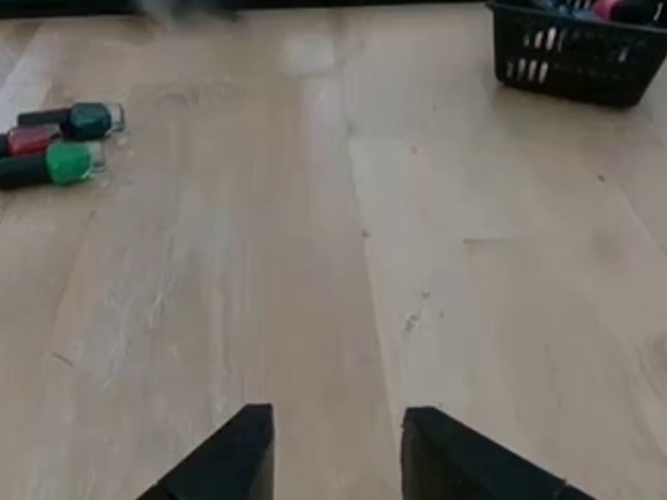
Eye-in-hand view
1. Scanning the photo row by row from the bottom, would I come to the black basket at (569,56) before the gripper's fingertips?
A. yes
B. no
B
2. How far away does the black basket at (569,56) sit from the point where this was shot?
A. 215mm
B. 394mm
B
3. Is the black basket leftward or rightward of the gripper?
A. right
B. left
A
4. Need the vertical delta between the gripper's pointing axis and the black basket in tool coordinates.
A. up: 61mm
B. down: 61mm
A
